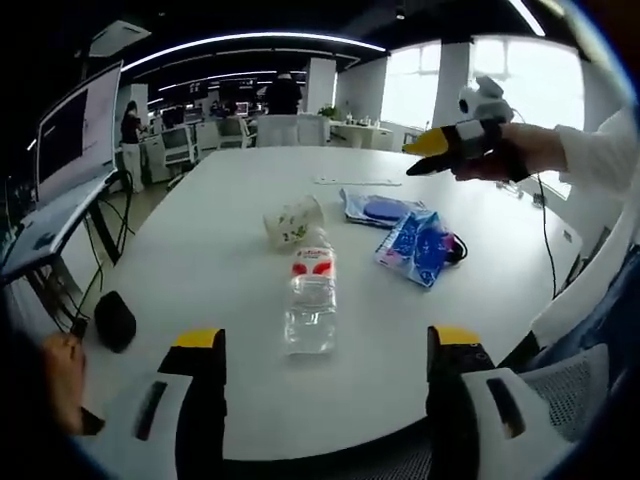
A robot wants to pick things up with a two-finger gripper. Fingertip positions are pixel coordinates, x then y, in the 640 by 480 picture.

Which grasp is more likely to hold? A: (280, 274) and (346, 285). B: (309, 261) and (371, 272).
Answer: A

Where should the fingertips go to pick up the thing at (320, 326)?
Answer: [[281, 290], [342, 293]]

